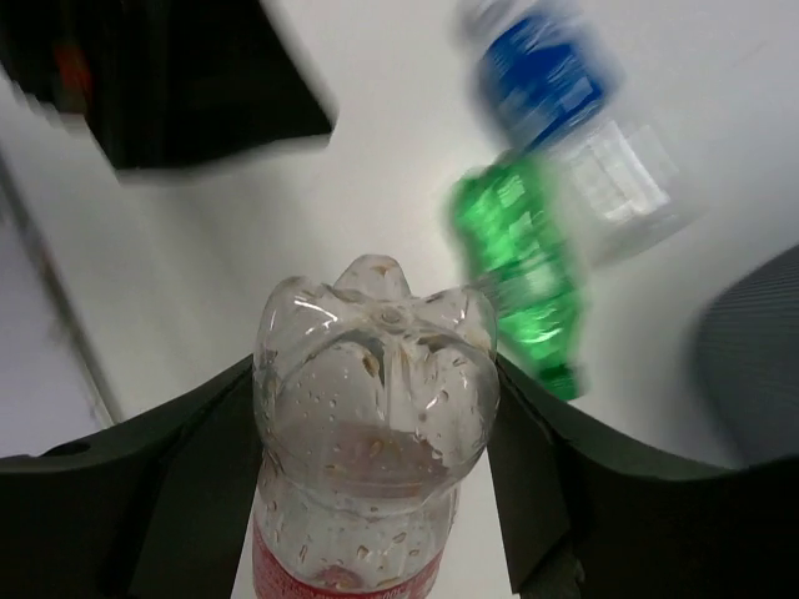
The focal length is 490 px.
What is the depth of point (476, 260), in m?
0.327
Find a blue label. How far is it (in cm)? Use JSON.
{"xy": [544, 90], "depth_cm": 30.8}
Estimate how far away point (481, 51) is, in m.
0.372
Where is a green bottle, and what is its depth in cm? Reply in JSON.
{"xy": [519, 261], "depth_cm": 31.1}
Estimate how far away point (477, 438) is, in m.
0.114
